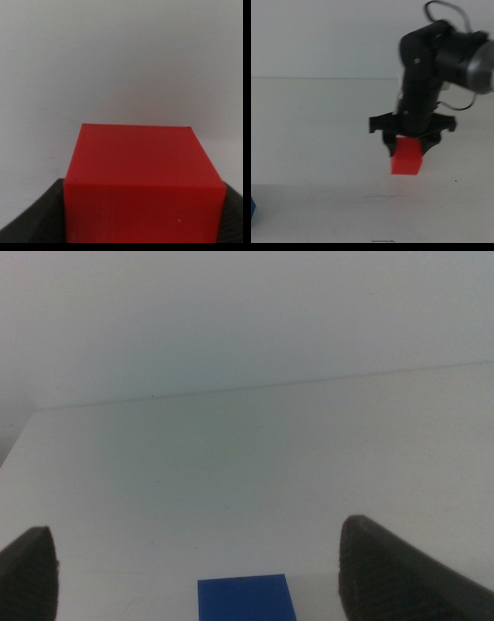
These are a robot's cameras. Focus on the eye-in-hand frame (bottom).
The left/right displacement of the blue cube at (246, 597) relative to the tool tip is 2.9 cm to the right.
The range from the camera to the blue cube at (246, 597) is 25.7 cm.
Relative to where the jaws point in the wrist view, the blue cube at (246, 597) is 10.2 cm down.
